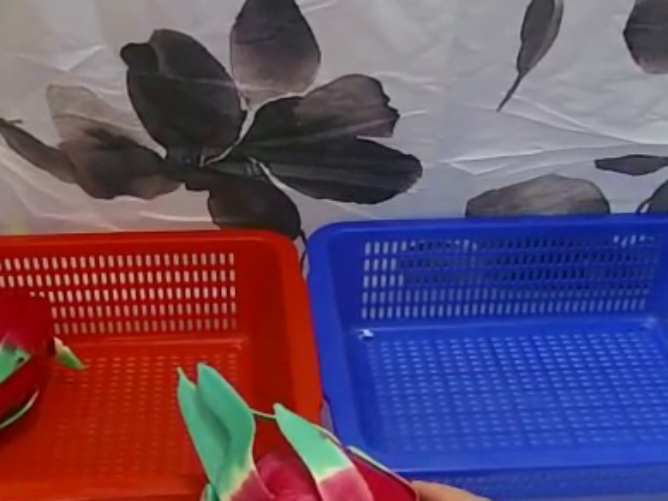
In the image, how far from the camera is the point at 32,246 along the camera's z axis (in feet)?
2.217

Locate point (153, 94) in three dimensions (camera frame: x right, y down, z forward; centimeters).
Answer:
(-13.7, -13.2, 63.1)

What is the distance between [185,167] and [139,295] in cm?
12.4

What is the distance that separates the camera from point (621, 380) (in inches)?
27.41

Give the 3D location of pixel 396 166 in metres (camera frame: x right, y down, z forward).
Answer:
(0.047, -0.072, 0.653)

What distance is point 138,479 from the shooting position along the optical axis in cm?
57.9

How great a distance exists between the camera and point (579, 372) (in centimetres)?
70.1

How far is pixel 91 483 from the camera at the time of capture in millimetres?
573

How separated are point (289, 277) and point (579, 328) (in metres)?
0.279

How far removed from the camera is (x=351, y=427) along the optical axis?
1.696ft

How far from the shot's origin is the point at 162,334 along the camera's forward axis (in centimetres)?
69.5

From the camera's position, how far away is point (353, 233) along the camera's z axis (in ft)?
2.266

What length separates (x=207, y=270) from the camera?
0.682m

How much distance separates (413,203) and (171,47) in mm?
233

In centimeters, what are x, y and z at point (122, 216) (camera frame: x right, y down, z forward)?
(-18.4, -3.3, 71.6)
